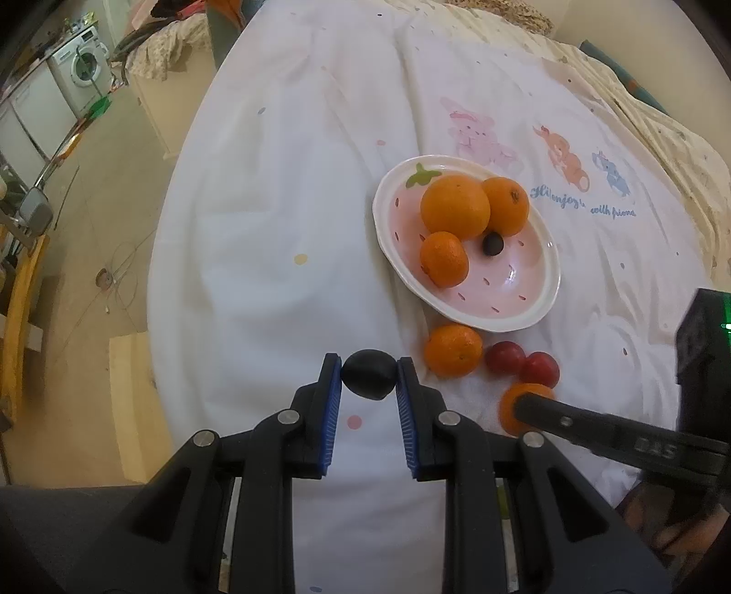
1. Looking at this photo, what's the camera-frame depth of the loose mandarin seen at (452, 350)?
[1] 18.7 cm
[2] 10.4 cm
[1] 18.7 cm
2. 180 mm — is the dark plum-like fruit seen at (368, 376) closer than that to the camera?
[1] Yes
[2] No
[1] Yes
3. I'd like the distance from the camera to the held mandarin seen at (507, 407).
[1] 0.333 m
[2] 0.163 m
[2] 0.163 m
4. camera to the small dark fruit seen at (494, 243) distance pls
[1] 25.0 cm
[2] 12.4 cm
[1] 25.0 cm
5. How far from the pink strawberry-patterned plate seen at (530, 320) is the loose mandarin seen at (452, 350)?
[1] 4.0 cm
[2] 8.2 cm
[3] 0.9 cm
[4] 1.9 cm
[2] 8.2 cm
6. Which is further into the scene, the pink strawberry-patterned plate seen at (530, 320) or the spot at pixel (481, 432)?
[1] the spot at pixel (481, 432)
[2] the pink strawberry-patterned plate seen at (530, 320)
[2] the pink strawberry-patterned plate seen at (530, 320)
